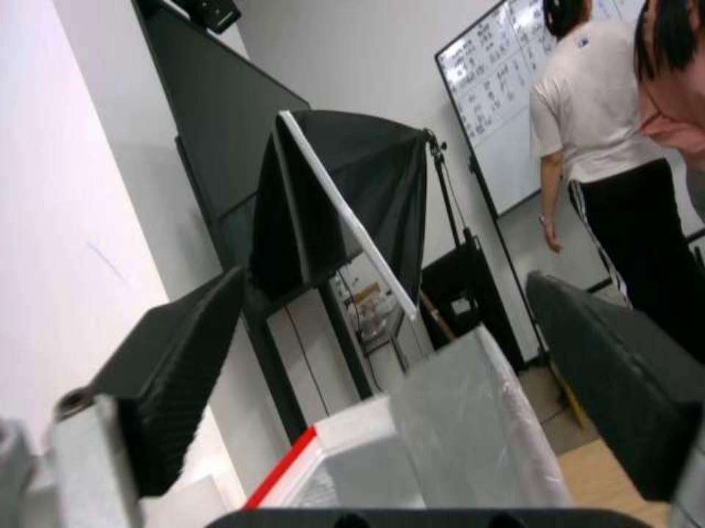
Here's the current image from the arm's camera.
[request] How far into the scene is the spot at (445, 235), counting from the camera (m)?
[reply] It's 2.587 meters away.
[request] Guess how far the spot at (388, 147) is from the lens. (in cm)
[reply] Somewhere near 121.1 centimeters.
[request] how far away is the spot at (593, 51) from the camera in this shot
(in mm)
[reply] Somewhere near 1546 millimeters.
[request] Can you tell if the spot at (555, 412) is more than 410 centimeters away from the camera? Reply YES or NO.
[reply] NO
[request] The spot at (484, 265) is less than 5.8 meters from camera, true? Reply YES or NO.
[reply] YES
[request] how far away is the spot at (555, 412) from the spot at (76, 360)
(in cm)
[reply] Just about 219.6 centimeters.
